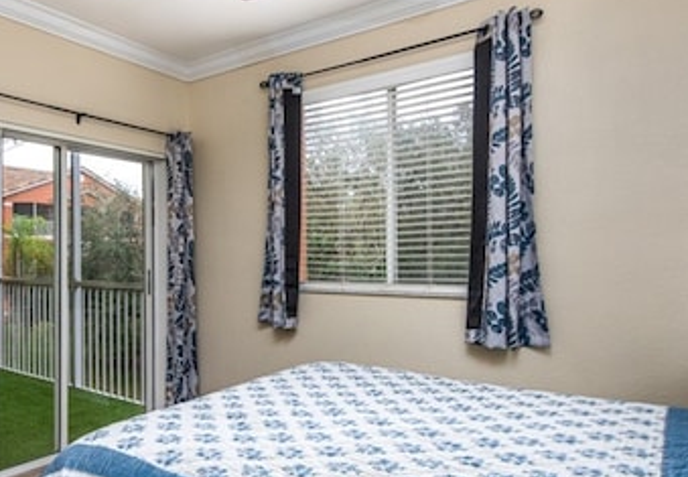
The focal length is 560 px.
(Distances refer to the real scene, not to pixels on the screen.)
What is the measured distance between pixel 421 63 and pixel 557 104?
72 cm

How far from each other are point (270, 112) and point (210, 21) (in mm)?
647

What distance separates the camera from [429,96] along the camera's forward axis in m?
3.19

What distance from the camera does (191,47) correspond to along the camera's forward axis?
3618 mm

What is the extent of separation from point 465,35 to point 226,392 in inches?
84.7

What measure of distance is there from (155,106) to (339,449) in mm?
2892

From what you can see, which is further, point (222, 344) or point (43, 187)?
point (222, 344)

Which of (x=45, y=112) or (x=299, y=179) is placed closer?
(x=45, y=112)

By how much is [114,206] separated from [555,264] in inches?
102

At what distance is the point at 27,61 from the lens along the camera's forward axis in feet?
9.29

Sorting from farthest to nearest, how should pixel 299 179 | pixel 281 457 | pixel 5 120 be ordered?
pixel 299 179 → pixel 5 120 → pixel 281 457

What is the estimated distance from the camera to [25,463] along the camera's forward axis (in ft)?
9.74

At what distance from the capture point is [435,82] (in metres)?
3.17

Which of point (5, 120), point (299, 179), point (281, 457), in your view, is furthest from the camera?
point (299, 179)

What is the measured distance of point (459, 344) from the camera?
302cm

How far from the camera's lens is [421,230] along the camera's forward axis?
3.20m

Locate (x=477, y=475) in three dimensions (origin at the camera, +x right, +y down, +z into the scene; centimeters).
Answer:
(32, 59, 148)

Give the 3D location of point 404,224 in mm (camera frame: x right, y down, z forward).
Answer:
(303, -74, 3251)

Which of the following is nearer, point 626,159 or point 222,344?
point 626,159

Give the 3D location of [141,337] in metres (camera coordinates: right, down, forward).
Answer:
(-1.42, 0.70, 3.67)

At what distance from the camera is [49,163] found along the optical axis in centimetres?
308

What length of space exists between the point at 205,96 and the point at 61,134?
1.15m

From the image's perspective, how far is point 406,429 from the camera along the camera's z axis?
71.5 inches
